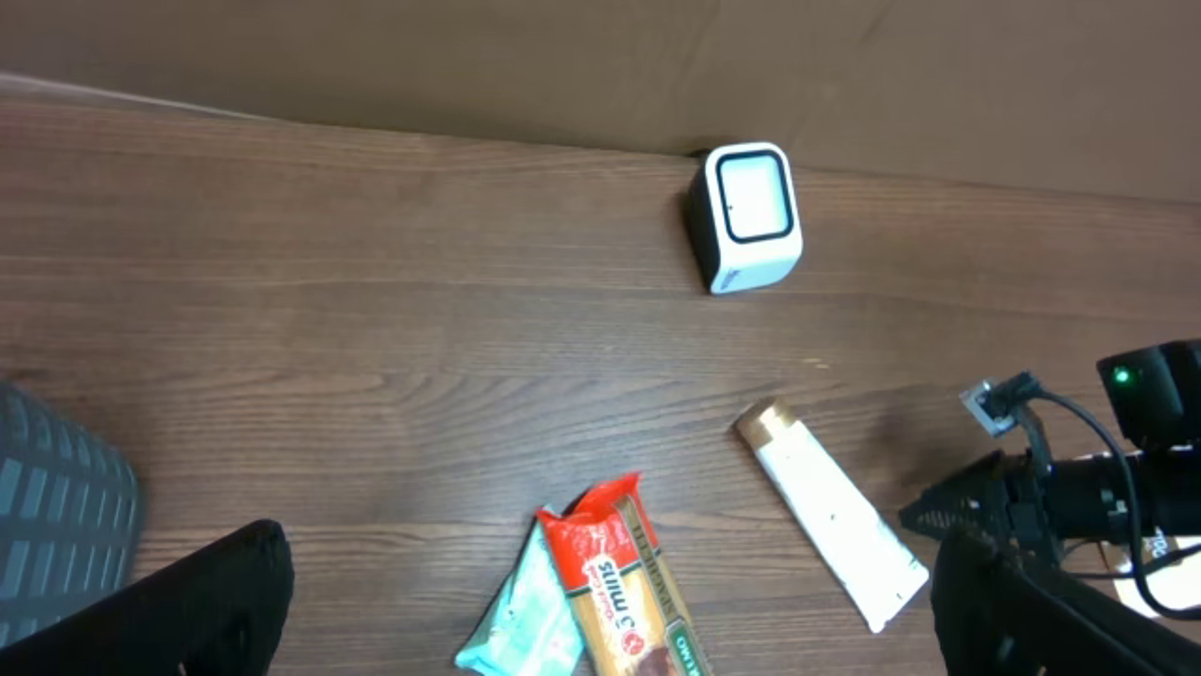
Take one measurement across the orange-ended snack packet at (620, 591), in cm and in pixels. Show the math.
Real size ~ 8.0 cm
Edge pixels: (572, 610), (669, 573)
Size in the image = sqrt((669 - 572)**2 + (610 - 573)**2) = 104 px
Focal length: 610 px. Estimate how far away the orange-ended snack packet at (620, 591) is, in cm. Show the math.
Distance from the camera = focal length * real size / size in the image = 610 * 8.0 / 104 = 46.9 cm
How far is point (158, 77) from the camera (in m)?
0.552
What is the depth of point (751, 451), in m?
0.569
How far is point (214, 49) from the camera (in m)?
0.525
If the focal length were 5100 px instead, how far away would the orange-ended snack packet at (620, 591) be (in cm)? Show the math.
Distance from the camera = focal length * real size / size in the image = 5100 * 8.0 / 104 = 392.3 cm
